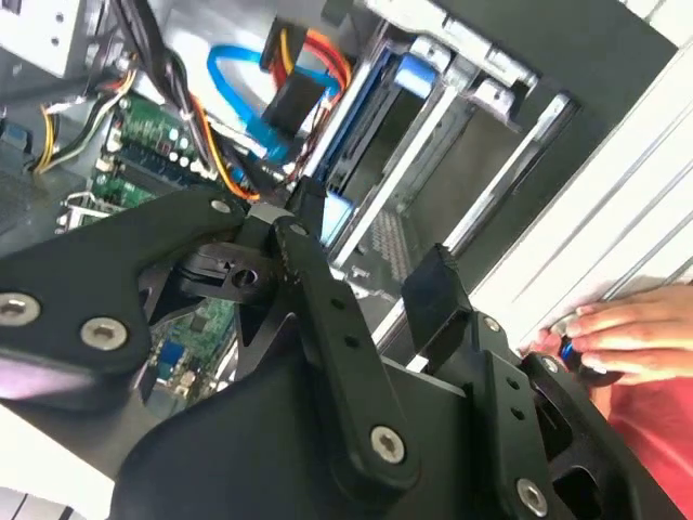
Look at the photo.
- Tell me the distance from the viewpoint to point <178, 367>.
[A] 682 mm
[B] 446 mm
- B
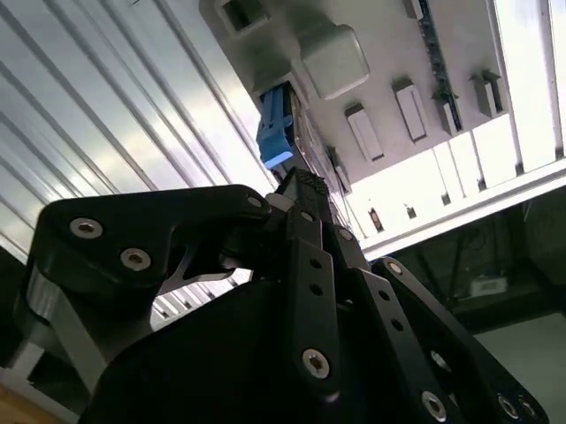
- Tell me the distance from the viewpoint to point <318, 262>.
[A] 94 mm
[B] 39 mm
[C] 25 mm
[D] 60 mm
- A
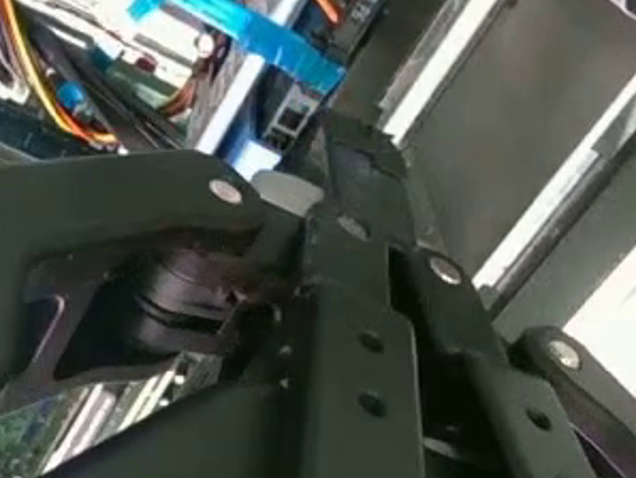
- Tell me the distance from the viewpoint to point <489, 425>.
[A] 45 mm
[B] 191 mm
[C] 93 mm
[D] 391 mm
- C
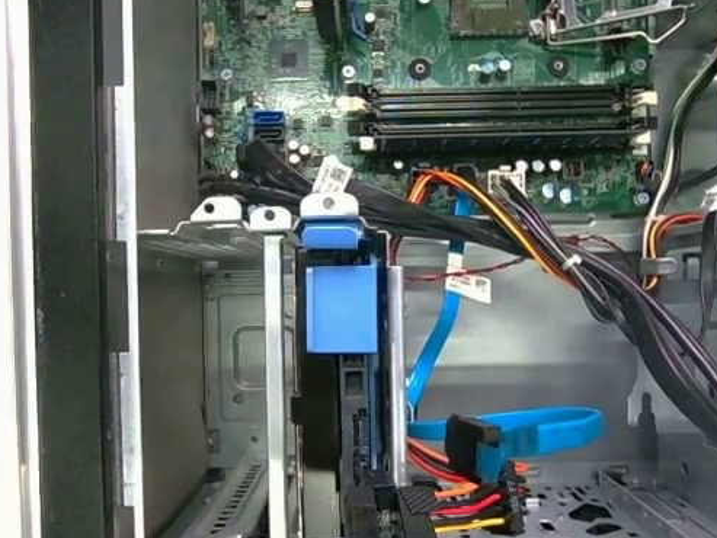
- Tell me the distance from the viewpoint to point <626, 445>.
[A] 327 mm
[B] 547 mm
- A
